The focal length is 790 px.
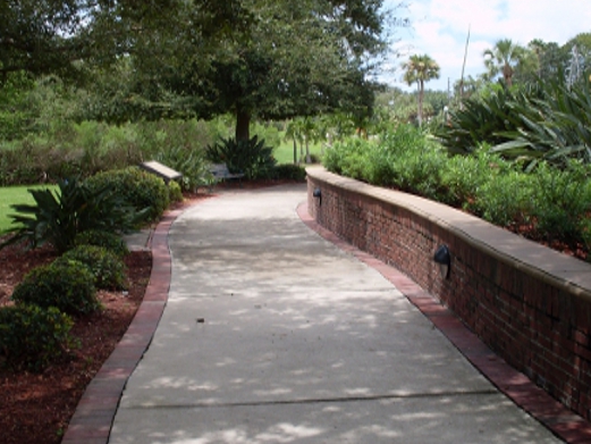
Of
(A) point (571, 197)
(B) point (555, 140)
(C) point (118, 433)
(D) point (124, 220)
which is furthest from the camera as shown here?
(D) point (124, 220)

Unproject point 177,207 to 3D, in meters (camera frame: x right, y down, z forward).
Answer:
(-2.45, -0.31, 16.44)

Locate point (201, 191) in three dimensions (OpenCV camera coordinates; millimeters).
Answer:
(-2420, -787, 20351)

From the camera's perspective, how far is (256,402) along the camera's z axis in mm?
4714

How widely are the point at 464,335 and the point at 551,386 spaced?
1.41 meters

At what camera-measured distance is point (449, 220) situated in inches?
278

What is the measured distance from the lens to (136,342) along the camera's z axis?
6050 mm

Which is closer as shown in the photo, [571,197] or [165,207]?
[571,197]

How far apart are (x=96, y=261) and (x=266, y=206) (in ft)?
28.5

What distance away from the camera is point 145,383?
5.10 meters

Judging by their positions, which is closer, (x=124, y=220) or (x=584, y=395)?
(x=584, y=395)

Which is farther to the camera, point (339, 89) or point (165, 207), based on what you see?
point (339, 89)

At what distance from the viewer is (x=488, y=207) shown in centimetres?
721

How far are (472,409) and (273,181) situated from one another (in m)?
19.3

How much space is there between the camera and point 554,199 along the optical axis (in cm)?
657

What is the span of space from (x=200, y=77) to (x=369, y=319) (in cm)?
1602

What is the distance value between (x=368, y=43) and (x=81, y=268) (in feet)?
56.3

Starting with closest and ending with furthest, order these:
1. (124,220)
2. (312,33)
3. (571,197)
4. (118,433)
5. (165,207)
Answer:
(118,433), (571,197), (124,220), (165,207), (312,33)

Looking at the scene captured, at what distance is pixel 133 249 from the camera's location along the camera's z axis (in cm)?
1060

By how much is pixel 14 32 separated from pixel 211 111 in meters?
12.8

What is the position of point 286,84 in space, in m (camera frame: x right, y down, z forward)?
(-0.24, -3.70, 21.34)

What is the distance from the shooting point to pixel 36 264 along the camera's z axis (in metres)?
9.36

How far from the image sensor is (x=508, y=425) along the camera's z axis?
4325mm
